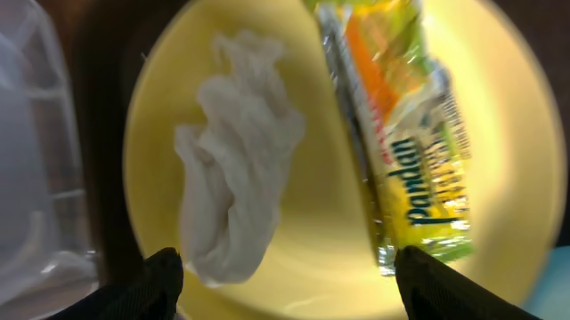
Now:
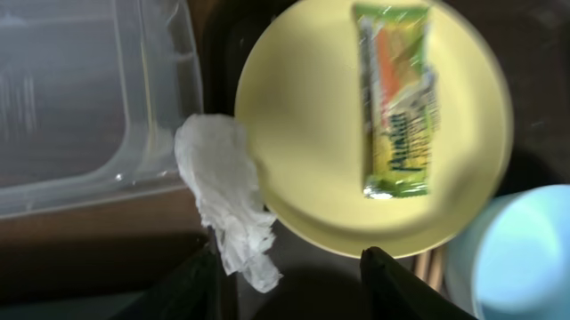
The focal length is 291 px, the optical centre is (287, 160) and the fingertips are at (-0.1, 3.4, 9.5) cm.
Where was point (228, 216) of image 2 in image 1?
out of view
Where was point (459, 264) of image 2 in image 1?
out of view
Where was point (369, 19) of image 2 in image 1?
[327, 5]
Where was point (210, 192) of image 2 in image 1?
out of view
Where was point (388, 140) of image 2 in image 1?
[398, 182]
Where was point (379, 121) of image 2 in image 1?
[379, 155]
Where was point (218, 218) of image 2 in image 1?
out of view
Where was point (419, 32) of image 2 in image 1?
[410, 11]
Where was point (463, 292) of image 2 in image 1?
out of view
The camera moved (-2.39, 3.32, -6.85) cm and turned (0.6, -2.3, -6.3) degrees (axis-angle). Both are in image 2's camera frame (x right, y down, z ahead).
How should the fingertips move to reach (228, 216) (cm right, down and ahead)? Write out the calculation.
Match in image 1: out of view, so can't triangulate
Depth ≈ 15.9 cm
Right of the camera = (x - centre x) × depth / focal length = (228 - 287) × 15.9 / 291 = -3.2 cm
Down from the camera = (y - centre y) × depth / focal length = (216 - 160) × 15.9 / 291 = 3.1 cm
Offset = (right, down, depth) - fingertips = (-3.2, 3.1, 15.9) - (-0.1, 3.4, 9.5) = (-3.1, -0.3, 6.4) cm
Between the fingers? no
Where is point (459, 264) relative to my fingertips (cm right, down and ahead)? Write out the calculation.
Match in image 1: out of view, so can't triangulate
Depth ≈ 18.9 cm
Right of the camera ≈ 11.3 cm
Down from the camera ≈ 6.9 cm
Offset = (right, down, depth) - fingertips = (11.3, 6.9, 18.9) - (-0.1, 3.4, 9.5) = (11.4, 3.5, 9.4) cm
Between the fingers? no
